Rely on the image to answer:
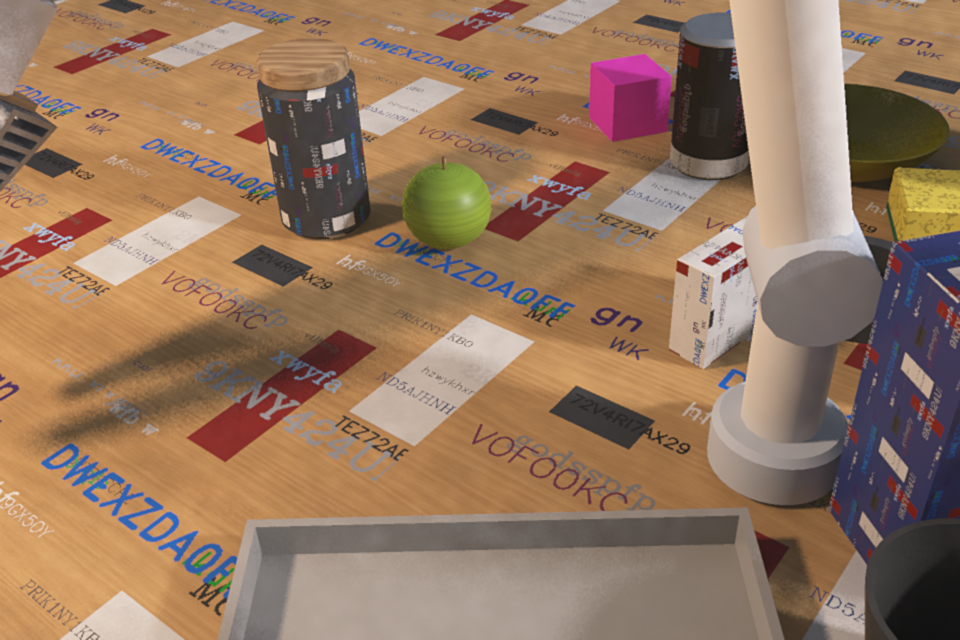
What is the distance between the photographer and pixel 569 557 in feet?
1.749

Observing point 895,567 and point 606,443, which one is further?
point 606,443

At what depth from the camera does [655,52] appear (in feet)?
3.523

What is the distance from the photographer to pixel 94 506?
0.580 metres

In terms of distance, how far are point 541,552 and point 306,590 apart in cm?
12.3

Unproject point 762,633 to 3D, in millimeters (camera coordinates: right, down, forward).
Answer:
(134, 148, 481)

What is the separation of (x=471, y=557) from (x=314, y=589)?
8.3cm

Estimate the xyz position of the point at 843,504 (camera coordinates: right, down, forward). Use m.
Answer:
(0.192, 0.097, 0.538)

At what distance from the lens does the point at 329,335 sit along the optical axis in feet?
2.298

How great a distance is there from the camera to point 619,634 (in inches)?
19.45

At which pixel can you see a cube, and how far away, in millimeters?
[629, 97], 892 millimeters

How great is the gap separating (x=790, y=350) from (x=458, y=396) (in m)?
0.217

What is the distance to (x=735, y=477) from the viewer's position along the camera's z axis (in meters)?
0.560

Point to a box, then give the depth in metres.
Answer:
[713, 299], 0.623 metres

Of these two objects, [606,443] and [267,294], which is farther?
[267,294]

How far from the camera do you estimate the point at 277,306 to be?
0.730 meters

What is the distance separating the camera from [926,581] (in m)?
0.457

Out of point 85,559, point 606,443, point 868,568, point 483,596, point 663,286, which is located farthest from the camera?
point 663,286

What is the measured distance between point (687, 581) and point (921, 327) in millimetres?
173
